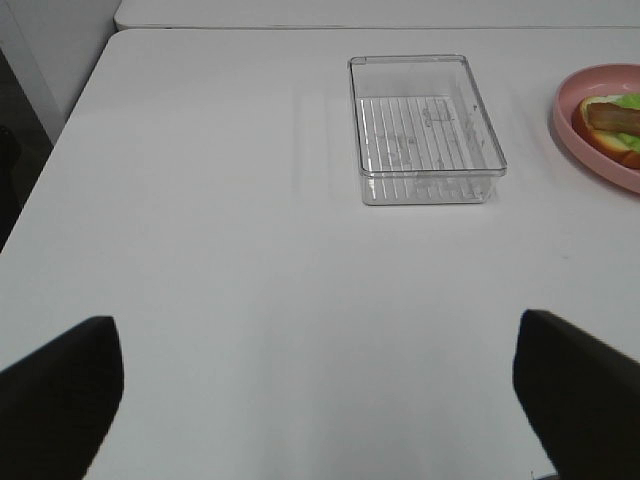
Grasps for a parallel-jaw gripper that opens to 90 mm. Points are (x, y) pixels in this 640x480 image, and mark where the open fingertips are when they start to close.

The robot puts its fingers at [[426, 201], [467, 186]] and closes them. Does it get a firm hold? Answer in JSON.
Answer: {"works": false, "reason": "finger_hits_object"}

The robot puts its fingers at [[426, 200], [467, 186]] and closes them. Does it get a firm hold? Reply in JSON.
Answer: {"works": false, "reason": "too_narrow"}

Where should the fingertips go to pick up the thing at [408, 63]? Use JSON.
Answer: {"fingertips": [[448, 126], [501, 128]]}

